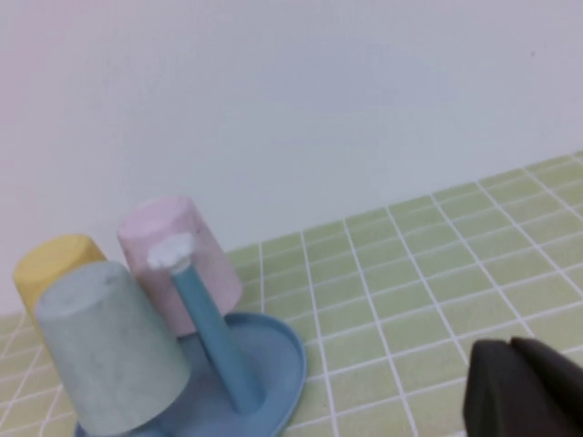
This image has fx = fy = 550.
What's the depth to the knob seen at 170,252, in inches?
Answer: The camera is 13.2 in from the knob seen at 170,252.
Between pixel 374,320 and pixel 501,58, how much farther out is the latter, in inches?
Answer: Roughly 2.7 in.
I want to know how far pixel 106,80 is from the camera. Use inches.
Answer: Approximately 21.1 in.
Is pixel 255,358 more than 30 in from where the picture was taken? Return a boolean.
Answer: False
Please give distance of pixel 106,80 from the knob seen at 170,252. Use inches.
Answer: It comes to 10.8 in.
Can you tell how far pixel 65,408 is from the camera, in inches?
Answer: 19.4 in from the camera.
